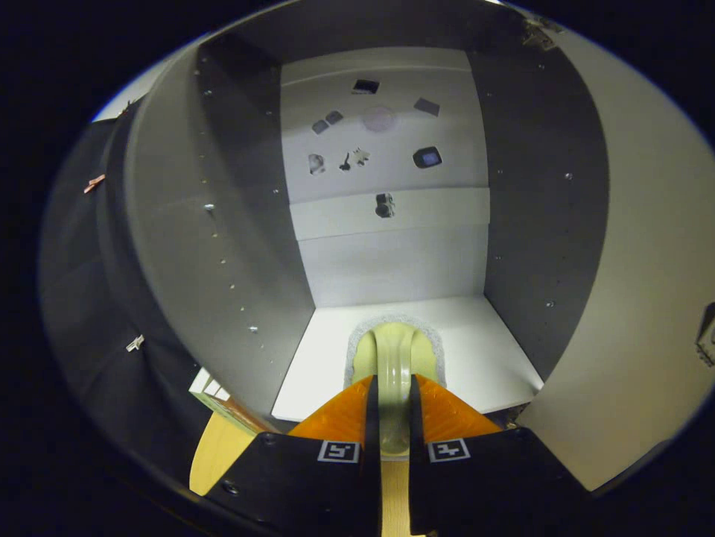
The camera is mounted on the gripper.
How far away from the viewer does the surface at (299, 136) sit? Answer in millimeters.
Approximately 337 millimeters.
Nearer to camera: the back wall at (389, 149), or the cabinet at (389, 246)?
The back wall is closest.
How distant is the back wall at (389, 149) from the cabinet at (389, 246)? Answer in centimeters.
It's about 18.4 centimeters.
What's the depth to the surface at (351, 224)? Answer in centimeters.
Somewhere near 39.8 centimeters.
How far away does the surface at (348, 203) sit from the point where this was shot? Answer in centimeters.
The depth is 38.2 centimeters.
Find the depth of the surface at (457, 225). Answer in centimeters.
Maybe 37.5 centimeters.
